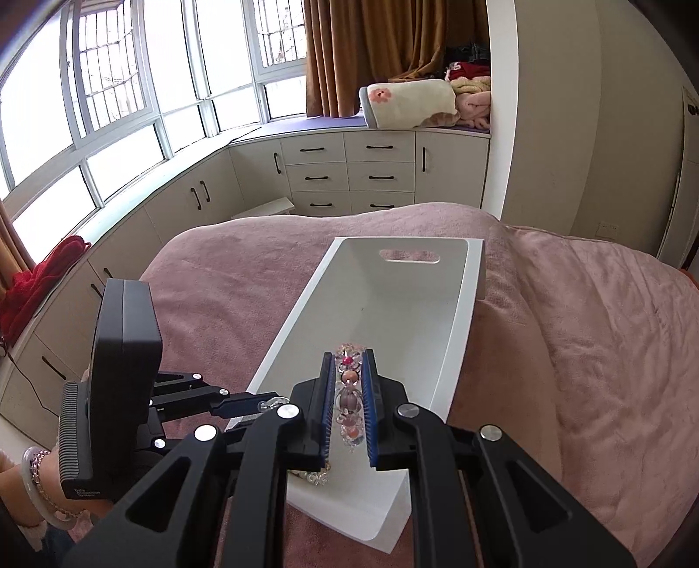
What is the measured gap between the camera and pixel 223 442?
65 mm

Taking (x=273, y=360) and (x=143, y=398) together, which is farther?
(x=273, y=360)

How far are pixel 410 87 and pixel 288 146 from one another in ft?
2.319

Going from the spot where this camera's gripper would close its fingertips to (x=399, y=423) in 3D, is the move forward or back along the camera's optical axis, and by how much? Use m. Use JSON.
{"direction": "back", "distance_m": 0.053}

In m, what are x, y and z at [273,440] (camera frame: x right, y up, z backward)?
(-0.021, -0.041, -0.064)

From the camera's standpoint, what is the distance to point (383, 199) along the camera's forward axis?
4.595 ft

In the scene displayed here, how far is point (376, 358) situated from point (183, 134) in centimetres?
227.1

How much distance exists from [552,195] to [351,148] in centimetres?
97.8

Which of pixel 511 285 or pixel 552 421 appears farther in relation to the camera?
pixel 511 285

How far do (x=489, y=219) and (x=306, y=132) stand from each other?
1.131 metres

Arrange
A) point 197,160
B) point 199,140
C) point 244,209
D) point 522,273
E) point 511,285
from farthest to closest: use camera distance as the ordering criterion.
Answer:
point 199,140 > point 244,209 > point 197,160 > point 522,273 > point 511,285

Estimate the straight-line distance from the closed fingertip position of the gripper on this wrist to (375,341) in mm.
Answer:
219

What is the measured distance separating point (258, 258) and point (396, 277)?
267mm

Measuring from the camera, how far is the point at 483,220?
437mm

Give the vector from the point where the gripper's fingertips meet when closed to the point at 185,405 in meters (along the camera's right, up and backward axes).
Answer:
(-0.118, -0.046, -0.024)

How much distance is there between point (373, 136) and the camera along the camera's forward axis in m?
1.156

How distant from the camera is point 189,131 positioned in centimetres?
162.8

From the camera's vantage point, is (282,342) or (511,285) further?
(511,285)

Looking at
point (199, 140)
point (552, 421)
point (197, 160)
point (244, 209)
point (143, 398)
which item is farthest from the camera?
point (199, 140)

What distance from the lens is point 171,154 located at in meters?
1.458

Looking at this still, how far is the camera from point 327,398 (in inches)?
3.59

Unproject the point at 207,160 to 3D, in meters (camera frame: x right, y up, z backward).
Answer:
(-0.761, 0.702, -1.179)

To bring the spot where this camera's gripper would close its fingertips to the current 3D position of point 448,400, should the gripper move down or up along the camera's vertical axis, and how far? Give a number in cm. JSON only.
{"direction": "down", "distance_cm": 4.0}

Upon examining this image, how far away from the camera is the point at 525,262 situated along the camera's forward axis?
0.397 m

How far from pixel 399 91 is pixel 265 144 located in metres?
0.773

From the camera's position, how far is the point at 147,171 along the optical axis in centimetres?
132.5

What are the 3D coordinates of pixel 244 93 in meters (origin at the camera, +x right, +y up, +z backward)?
(-0.822, 1.559, -1.577)
